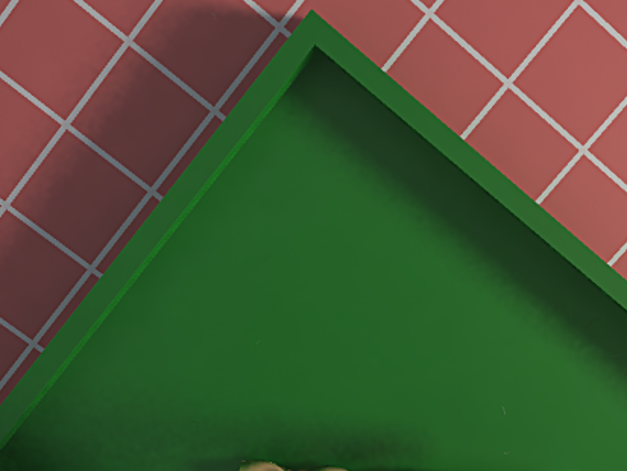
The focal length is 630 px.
The depth of the tray at pixel (378, 363) is 7 in.
The segment joining the spot at pixel (521, 433) and the tray at pixel (378, 363) has a length of 2 in.
Seen from the camera, the spot at pixel (589, 310) lies at a depth of 7 in.
Along the camera's viewing axis, the spot at pixel (305, 158) is 7 in out.
In camera coordinates, the spot at pixel (544, 286) has a depth of 7 in.
